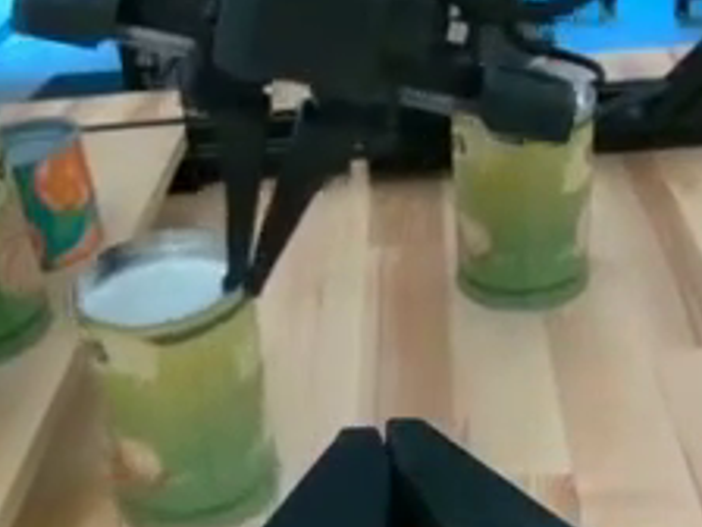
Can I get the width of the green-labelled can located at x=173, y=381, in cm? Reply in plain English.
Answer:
The physical width of the green-labelled can located at x=173, y=381 comes out to 5.9 cm.
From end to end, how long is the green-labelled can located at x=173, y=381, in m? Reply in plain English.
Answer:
The span of the green-labelled can located at x=173, y=381 along its longest direction is 0.112 m.
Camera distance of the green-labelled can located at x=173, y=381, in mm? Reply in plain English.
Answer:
The green-labelled can located at x=173, y=381 has a depth from the camera of 360 mm.
